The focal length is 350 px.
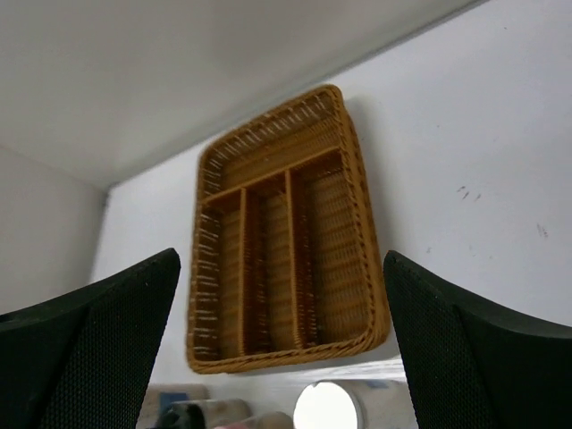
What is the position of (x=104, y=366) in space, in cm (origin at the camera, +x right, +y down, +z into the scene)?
(-5.0, 4.1, 9.2)

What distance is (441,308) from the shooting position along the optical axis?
9.0 cm

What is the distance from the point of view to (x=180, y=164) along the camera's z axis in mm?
805

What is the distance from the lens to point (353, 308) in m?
0.442

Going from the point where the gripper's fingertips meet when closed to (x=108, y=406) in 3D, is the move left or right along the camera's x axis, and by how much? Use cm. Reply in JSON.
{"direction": "left", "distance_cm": 4.4}

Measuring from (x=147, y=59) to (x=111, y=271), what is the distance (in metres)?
0.466

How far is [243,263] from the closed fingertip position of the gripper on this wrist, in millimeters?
365

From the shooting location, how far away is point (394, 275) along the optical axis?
131mm

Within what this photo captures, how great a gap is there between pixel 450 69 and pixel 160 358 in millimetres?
660

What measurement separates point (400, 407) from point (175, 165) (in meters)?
0.672

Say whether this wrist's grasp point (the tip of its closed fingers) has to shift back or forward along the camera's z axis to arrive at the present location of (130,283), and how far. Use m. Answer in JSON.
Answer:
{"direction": "back", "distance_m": 0.043}

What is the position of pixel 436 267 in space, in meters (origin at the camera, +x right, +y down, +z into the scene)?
(0.169, 0.066, 0.415)

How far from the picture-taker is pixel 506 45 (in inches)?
18.85

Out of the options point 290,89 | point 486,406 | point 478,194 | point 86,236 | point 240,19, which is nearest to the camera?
point 486,406

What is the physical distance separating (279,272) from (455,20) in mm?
480

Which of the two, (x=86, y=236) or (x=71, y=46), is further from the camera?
(x=86, y=236)

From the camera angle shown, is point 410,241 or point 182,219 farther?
point 182,219

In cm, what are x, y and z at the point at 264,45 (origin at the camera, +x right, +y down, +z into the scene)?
(-5.2, -29.0, 60.6)

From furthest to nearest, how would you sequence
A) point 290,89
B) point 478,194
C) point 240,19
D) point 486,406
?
point 290,89 → point 240,19 → point 478,194 → point 486,406

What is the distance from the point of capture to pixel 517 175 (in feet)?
1.326

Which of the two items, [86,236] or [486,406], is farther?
[86,236]

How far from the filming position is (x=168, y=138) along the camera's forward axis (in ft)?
2.636

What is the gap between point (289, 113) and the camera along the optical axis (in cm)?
58.9

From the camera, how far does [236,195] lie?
0.583 metres

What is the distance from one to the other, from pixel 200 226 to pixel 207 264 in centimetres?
6.6

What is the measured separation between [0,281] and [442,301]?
90.2 centimetres

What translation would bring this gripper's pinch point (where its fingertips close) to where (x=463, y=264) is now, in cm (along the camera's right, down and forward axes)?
(20.0, 4.1, 25.1)
